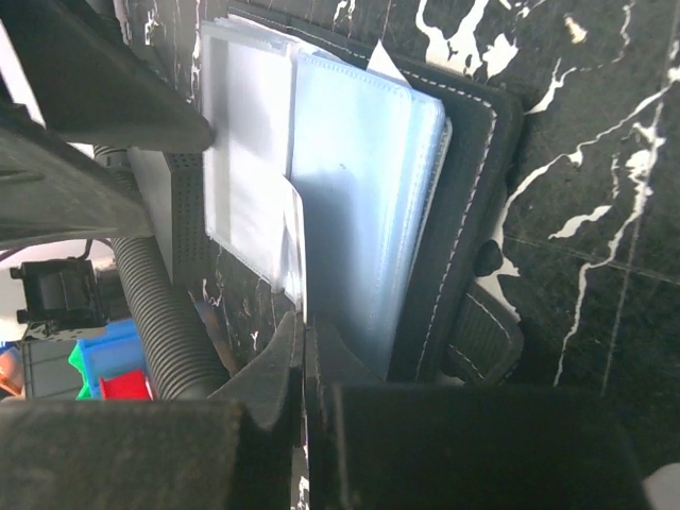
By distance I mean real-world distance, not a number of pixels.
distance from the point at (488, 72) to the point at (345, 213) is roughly 5.2cm
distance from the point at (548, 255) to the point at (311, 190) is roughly 7.6cm
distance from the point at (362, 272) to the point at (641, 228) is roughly 6.6cm
